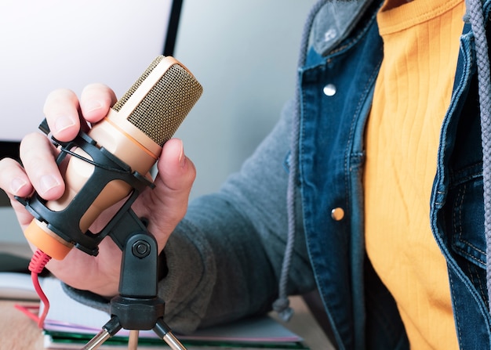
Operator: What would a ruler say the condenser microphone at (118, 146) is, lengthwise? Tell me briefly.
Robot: At full length, the condenser microphone at (118, 146) measures close to 0.160 metres.
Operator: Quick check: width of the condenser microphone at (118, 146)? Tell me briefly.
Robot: The span of the condenser microphone at (118, 146) from edge to edge is 0.054 metres.
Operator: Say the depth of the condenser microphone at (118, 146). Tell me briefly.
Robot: The range from the camera to the condenser microphone at (118, 146) is 0.591 metres.
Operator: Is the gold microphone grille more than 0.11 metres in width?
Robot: No.
